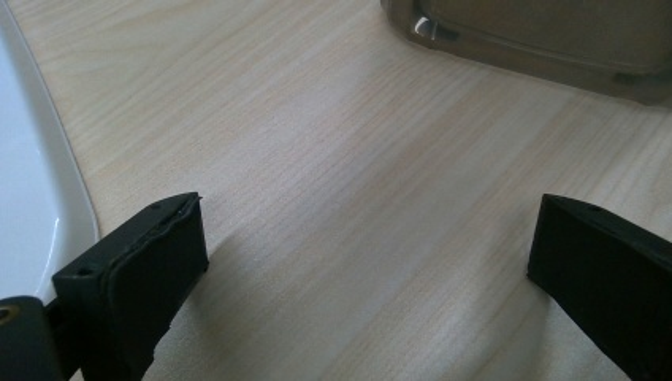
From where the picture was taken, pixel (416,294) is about 9.7 cm away.
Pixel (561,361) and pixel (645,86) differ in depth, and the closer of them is pixel (561,361).
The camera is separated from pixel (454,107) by 12.6 cm.
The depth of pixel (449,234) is 10.5 cm.
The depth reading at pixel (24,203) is 10.8 cm.
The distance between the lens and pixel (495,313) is 9.5 cm.
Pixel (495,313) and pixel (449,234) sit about 2.5 cm from each other.
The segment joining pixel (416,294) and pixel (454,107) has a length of 7.0 cm.
